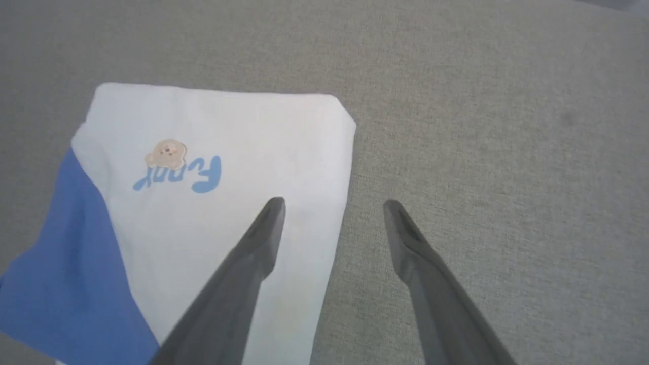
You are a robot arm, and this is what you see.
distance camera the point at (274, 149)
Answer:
17.7 cm.
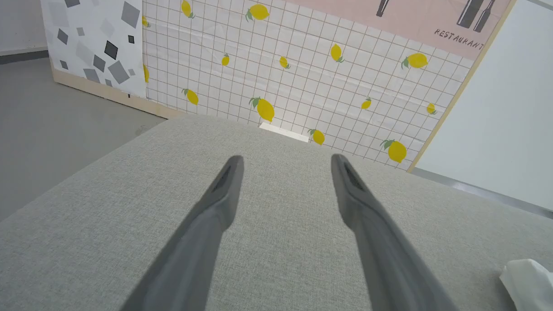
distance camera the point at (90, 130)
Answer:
88.1 cm.
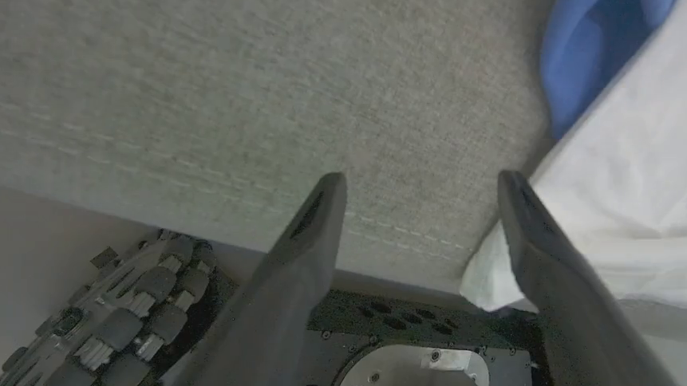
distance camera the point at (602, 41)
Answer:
14.8 cm.
